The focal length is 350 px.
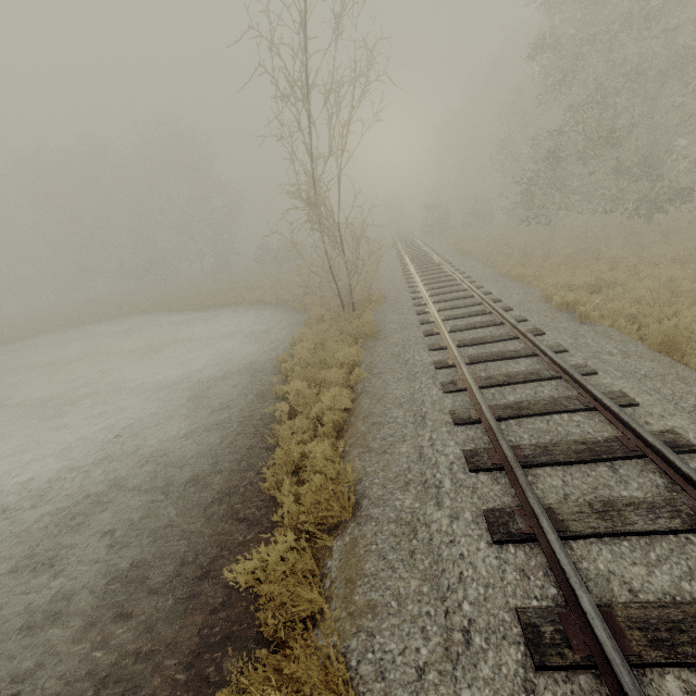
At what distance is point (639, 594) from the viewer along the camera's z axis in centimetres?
275

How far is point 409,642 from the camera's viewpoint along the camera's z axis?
2.88m

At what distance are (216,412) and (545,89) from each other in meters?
19.1

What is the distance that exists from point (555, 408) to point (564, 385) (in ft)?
2.70

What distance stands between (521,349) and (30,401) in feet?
54.0

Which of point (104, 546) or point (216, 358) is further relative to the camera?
point (216, 358)

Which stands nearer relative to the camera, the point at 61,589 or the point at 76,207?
the point at 61,589

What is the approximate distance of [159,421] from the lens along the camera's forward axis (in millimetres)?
9117

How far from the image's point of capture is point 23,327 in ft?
102

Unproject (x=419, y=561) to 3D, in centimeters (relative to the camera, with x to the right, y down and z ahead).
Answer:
(72, 216, 351)

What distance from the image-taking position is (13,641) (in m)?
4.25

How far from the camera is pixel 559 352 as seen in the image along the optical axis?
6676mm

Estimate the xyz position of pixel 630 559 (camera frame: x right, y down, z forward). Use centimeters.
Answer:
(243, 182, 300)

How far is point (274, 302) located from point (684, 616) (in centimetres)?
1975

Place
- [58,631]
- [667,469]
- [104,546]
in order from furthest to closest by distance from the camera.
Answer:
[104,546], [58,631], [667,469]

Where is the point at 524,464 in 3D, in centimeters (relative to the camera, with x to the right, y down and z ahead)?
(211, 140, 416)

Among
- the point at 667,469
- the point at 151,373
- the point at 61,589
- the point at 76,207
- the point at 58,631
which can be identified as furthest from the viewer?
the point at 76,207

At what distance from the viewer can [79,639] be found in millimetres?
4078

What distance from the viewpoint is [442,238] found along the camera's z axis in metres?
30.1

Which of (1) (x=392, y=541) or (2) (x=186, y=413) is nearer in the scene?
(1) (x=392, y=541)

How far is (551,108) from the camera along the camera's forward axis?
76.8 feet
